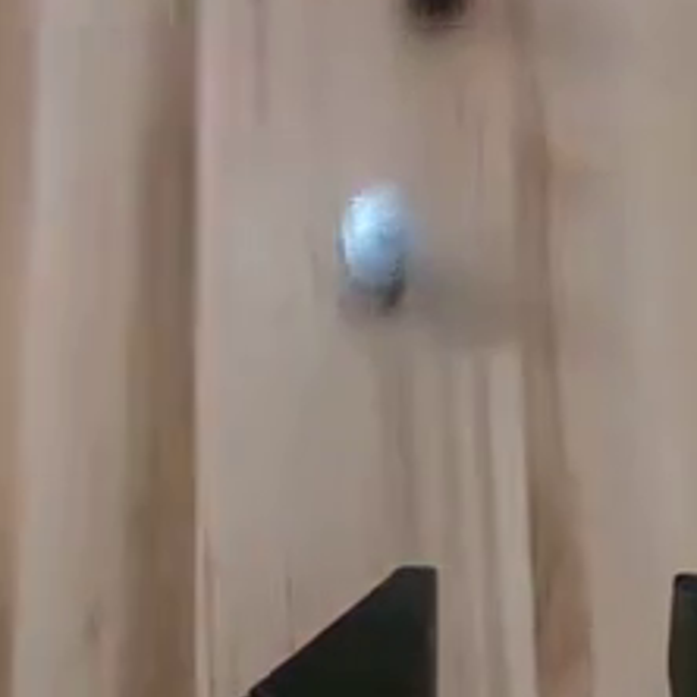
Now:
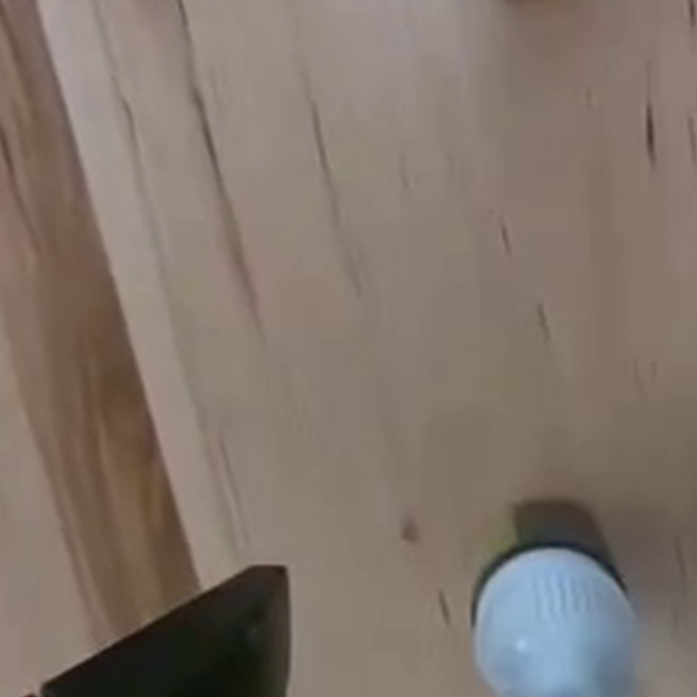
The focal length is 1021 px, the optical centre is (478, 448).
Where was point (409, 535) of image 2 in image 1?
[311, 249]
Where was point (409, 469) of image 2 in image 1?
[318, 219]
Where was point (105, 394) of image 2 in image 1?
[179, 148]
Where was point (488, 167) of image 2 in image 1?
[386, 100]
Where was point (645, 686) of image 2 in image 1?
[412, 352]
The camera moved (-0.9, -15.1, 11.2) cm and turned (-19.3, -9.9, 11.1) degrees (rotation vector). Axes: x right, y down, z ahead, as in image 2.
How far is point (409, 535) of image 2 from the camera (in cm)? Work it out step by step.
Same point in image 1: (311, 249)
Lens distortion: small
Without the rotation = (311, 249) rotated by (19.3, 9.9, -11.1) degrees = (405, -116)
Disparity in y = -116 − 535 = -651 px
Pixels from centre = -116 − 448 = -564 px
Depth = (focal length × move down − pixels from centre × move ahead) ÷ disparity = (1021 × (-15.1) − (-564) × 11.2) ÷ (-651) = (-15417.1 − (-6316.8)) ÷ (-651) = -9100.3 ÷ (-651) = 14.0 cm
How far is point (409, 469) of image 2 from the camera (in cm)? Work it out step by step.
Same point in image 1: (318, 219)
Lens distortion: small
Without the rotation = (318, 219) rotated by (19.3, 9.9, -11.1) degrees = (404, -155)
Disparity in y = -155 − 469 = -624 px
Pixels from centre = -155 − 448 = -603 px
Depth = (focal length × move down − pixels from centre × move ahead) ÷ disparity = (1021 × (-15.1) − (-603) × 11.2) ÷ (-624) = (-15417.1 − (-6753.6)) ÷ (-624) = -8663.5 ÷ (-624) = 13.9 cm
